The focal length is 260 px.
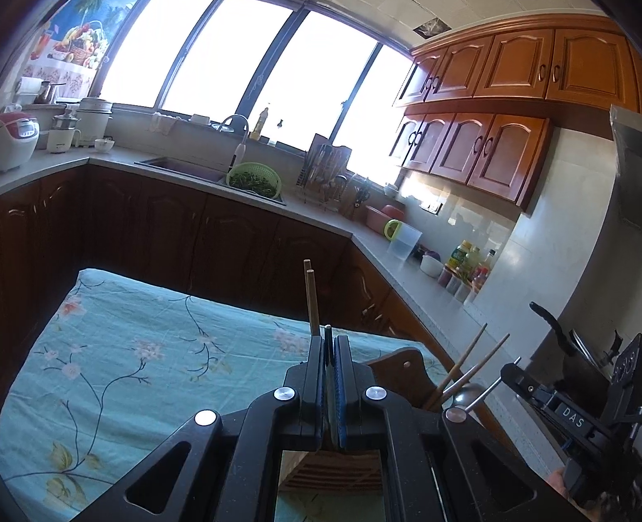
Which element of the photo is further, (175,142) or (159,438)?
(175,142)

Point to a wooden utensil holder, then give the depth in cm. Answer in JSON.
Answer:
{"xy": [403, 363], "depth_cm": 17.4}

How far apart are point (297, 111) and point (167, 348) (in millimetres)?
1739

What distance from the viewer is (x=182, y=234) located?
1084 mm

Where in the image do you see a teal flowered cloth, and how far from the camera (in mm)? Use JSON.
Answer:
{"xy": [130, 347], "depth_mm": 251}

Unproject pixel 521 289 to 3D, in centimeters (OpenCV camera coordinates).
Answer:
(73.1, 9.0, 72.9)

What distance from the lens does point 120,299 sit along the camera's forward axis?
310 millimetres

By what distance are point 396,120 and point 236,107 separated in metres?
1.20

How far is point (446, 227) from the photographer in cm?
147.2

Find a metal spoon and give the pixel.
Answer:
(467, 391)

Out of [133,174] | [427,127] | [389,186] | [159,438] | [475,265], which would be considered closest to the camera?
[159,438]

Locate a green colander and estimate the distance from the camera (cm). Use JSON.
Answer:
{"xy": [253, 180], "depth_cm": 135.8}

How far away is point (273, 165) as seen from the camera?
1.61 m

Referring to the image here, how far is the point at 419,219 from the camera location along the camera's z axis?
66.24 inches

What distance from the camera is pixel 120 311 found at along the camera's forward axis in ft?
0.95

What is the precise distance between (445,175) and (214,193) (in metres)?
1.15

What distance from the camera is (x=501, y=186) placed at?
0.86 meters

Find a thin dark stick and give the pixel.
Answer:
[328, 329]

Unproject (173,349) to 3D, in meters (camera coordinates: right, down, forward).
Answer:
(-0.198, 0.114, 0.290)

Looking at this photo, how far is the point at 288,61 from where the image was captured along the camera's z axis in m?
1.40

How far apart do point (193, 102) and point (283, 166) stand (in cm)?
80.9
